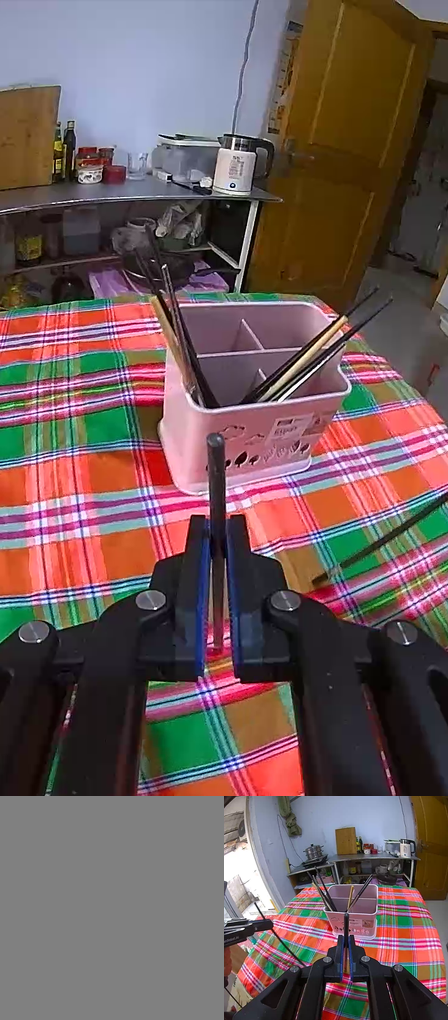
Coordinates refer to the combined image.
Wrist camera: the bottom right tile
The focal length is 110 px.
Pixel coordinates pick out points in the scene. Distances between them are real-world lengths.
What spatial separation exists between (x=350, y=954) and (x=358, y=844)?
65.53 inches

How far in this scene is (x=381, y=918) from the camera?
1.187 feet

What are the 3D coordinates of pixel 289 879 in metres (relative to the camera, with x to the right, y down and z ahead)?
(-0.729, -0.438, 1.479)

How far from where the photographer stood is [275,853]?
1144 millimetres

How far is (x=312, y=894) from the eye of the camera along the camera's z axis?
2.139 ft

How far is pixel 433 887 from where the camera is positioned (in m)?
1.140

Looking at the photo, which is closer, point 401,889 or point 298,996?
point 298,996

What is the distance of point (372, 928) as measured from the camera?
0.929 feet

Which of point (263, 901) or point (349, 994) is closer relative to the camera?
point (349, 994)

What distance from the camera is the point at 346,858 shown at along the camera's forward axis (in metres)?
1.218

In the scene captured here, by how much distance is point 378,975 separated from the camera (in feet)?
0.181

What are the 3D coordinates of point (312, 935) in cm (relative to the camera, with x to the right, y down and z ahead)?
(-8.6, 10.0, 37.2)

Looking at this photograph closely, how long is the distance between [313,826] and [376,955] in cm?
190.0

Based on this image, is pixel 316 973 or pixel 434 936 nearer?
pixel 316 973

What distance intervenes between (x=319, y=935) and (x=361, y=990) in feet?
0.767

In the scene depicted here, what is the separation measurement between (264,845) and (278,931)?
1.241 meters

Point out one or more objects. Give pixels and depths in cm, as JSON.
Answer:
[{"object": "pink holder", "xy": [354, 916], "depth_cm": 27.2}]

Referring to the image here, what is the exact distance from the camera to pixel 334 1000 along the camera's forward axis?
186 mm
